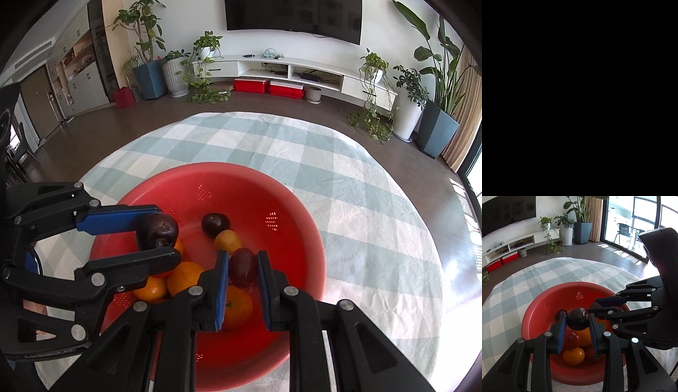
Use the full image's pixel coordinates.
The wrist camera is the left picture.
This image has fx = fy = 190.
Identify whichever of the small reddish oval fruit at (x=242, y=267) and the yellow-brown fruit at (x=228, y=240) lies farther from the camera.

yellow-brown fruit

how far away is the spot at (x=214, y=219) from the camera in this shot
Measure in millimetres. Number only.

179

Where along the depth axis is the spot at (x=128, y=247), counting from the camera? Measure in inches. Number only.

6.2

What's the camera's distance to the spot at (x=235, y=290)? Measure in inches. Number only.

5.3

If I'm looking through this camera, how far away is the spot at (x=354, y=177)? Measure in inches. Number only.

9.4

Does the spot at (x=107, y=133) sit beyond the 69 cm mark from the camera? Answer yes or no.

yes

